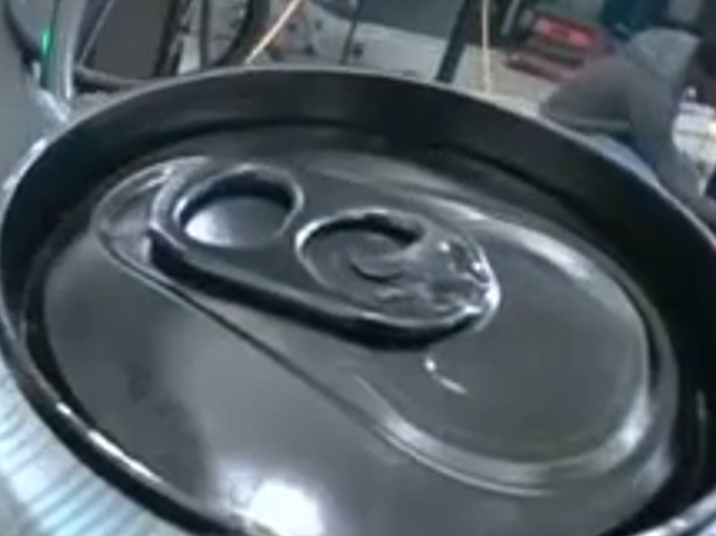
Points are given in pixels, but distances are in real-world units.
[request] Next, the distance between point (514, 291) and point (251, 78).
[reply] Around 1.1 inches
[request] How far into the scene is point (251, 331), counting from the camera?
[reply] Around 3.0 inches
[request] Next, the distance between point (371, 341) and point (104, 504).
[reply] Around 0.9 inches
[request] I want to know how far point (371, 341) is from the camera.
[reply] Around 3.1 inches
